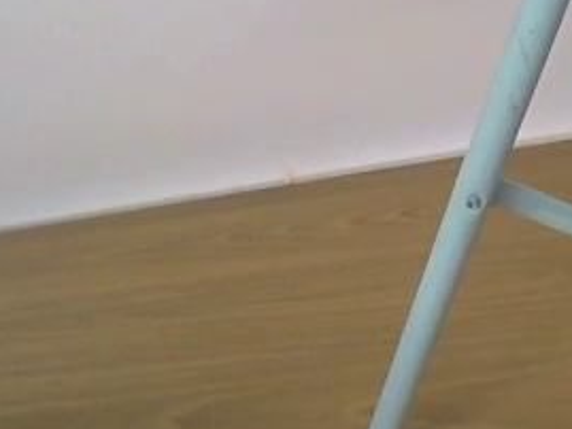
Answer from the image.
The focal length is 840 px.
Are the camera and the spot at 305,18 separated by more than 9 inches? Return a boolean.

True

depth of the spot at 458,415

The camera is 14.8 inches from the spot at 458,415.

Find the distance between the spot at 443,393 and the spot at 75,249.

Estimated: 14.5 inches.

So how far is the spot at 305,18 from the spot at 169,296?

~8.1 inches

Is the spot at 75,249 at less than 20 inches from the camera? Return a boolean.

False

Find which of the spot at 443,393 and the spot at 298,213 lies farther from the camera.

It's the spot at 298,213.

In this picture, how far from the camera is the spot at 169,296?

Looks like 22.2 inches.

